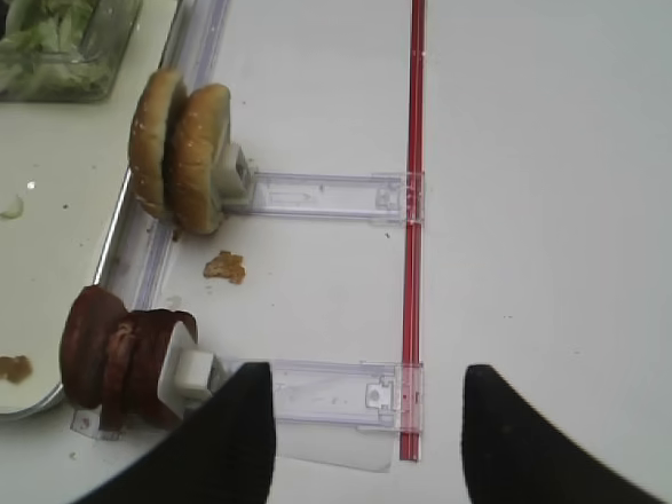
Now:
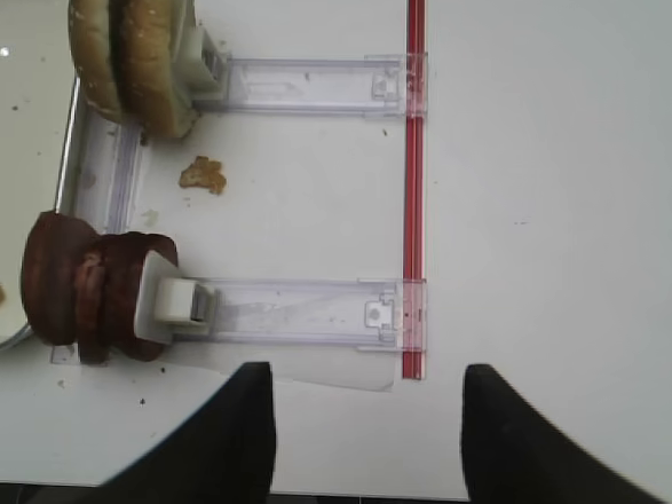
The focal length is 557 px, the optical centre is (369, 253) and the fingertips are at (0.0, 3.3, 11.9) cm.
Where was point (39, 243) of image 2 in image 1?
[80, 312]
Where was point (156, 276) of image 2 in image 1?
[179, 347]
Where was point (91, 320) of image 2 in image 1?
[117, 382]
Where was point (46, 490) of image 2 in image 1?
out of view
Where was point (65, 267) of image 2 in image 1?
[99, 335]
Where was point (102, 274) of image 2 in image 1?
[132, 341]
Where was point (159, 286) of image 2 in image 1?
[181, 357]
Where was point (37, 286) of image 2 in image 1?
[75, 349]
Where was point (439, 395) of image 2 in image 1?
[434, 477]
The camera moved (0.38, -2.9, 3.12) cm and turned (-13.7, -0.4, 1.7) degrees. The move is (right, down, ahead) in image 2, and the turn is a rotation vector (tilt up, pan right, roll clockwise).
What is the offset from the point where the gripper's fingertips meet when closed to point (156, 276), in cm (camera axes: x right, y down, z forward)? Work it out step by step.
In image 1: (179, 347)
Lens distortion: small
Without the rotation = (179, 347) rotated by (13.7, 0.4, -1.7) degrees = (187, 218)
Disparity in y = 218 - 276 = -58 px
Pixels from centre = 218 - 253 = -35 px
Depth = (focal length · move down - pixels from centre · move ahead) / disparity = (557 · (-2.9) - (-35) · 3.12) / (-58) = (-1615.3 - (-109.2)) / (-58) = -1506.1 / (-58) = 26.0 cm
Right of the camera = (x - centre x) · depth / focal length = (156 - 369) · 26.0 / 557 = -9.9 cm
Down from the camera = (y - centre y) · depth / focal length = (276 - 253) · 26.0 / 557 = 1.1 cm
From the fingertips = (right, down, depth) - fingertips = (-9.9, 1.1, 26.0) - (0.0, 3.3, 11.9) = (-9.9, -2.2, 14.1) cm
Between the fingers? no
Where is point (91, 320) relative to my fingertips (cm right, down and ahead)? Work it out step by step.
In image 1: (117, 382)
Lens distortion: small
Without the rotation = (117, 382) rotated by (13.7, 0.4, -1.7) degrees = (130, 253)
Disparity in y = 253 - 320 = -67 px
Pixels from centre = 253 - 253 = 0 px
Depth = (focal length · move down - pixels from centre · move ahead) / disparity = (557 · (-2.9) - 0 · 3.12) / (-67) = (-1615.3 - 0) / (-67) = -1615.3 / (-67) = 24.1 cm
Right of the camera = (x - centre x) · depth / focal length = (91 - 369) · 24.1 / 557 = -12.0 cm
Down from the camera = (y - centre y) · depth / focal length = (320 - 253) · 24.1 / 557 = 2.9 cm
From the fingertips = (right, down, depth) - fingertips = (-12.0, 2.9, 24.1) - (0.0, 3.3, 11.9) = (-12.0, -0.4, 12.2) cm
Between the fingers? no
